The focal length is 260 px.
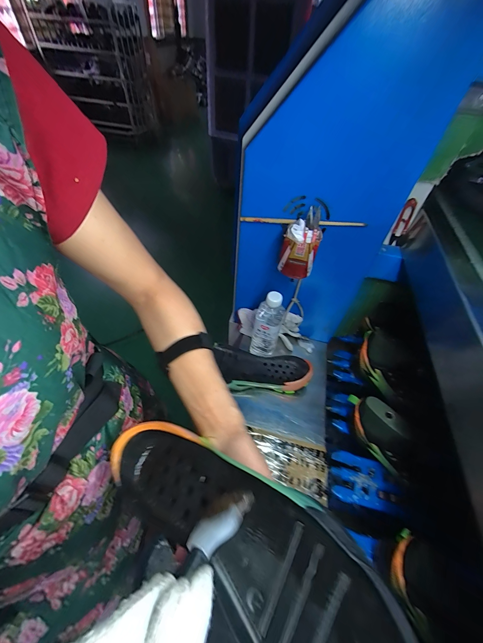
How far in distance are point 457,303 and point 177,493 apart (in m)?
0.579

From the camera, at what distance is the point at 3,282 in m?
0.159

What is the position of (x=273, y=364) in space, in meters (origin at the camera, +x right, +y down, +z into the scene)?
(0.081, 0.107, 0.655)

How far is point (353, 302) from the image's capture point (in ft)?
2.134

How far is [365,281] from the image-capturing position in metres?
0.590

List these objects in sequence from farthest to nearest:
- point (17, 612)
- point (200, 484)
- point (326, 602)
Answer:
1. point (17, 612)
2. point (200, 484)
3. point (326, 602)

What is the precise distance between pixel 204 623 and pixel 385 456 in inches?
19.06

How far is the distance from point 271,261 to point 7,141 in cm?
49.9

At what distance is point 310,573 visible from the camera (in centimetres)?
20.1

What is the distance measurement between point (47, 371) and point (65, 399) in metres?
0.039

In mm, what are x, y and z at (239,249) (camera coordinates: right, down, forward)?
(-5, -173, 628)

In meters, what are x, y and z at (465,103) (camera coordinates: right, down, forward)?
(0.304, -0.297, 0.355)

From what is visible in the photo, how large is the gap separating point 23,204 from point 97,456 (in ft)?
0.852

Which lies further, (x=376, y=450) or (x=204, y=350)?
(x=376, y=450)

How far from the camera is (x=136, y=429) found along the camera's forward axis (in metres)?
0.281

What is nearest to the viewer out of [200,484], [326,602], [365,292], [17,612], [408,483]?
[326,602]

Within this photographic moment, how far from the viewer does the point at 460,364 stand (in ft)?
1.852

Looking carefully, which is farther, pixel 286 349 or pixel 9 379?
pixel 286 349

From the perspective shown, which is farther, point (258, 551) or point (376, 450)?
point (376, 450)

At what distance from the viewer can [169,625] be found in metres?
0.142

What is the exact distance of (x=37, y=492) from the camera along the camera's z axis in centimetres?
24.5

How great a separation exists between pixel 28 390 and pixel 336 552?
0.251m

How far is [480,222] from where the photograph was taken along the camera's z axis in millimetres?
440
